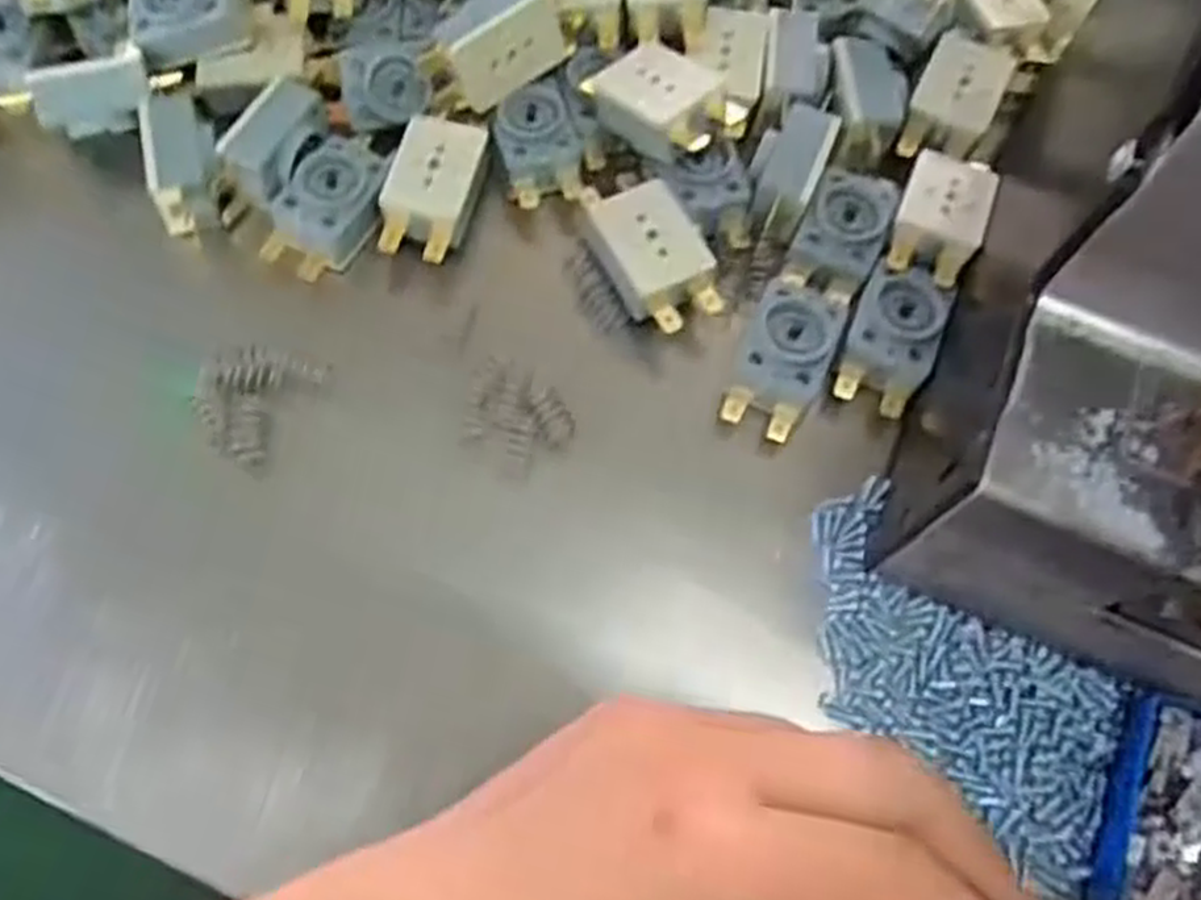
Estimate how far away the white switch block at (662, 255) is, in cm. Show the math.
Opposite edges: (604, 198), (676, 332)
Actual span ≈ 4.9 cm
Apparent span = √((676 − 604)² + (332 − 198)²) = 152 px
Focal length ≈ 990 px
Distance = focal length × actual span ÷ apparent span = 990 × 4.9 ÷ 152 = 31.9 cm
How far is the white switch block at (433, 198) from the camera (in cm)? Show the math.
Opposite edges: (471, 124), (427, 262)
Actual span ≈ 4.7 cm
Apparent span = √((471 − 427)² + (262 − 124)²) = 145 px
Distance = focal length × actual span ÷ apparent span = 990 × 4.7 ÷ 145 = 32.1 cm
